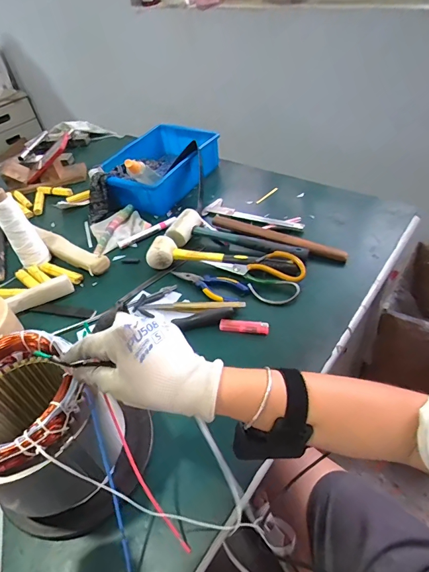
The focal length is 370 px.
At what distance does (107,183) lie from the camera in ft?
2.845

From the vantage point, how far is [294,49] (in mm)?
1141

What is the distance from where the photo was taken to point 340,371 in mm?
1197

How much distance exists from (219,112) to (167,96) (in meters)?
0.329

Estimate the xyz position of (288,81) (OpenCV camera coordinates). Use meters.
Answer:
(0.256, -0.703, 1.265)

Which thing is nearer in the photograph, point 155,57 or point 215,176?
point 215,176

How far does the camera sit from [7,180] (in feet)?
3.350

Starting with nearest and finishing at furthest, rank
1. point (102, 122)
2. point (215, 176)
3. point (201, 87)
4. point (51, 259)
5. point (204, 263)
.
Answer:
point (204, 263)
point (51, 259)
point (215, 176)
point (201, 87)
point (102, 122)

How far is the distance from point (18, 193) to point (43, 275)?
40.6 cm

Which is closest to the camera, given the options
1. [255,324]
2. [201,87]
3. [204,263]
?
[255,324]

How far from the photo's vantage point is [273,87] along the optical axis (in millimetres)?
1327

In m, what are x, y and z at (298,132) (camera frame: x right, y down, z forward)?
(0.321, -0.591, 1.414)

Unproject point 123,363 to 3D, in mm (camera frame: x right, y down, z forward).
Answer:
(-77, 66, 312)

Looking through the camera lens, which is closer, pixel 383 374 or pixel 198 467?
pixel 198 467

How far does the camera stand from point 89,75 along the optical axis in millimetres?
2008

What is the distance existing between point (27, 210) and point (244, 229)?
565 mm

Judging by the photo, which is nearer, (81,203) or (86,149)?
(81,203)

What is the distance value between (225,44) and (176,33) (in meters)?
0.254

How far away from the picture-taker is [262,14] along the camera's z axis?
114.8 cm

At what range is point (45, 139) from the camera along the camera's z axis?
1.239 metres

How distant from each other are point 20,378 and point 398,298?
3.204 feet

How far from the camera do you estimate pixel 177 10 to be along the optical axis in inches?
53.15

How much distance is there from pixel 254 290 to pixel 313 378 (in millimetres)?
305
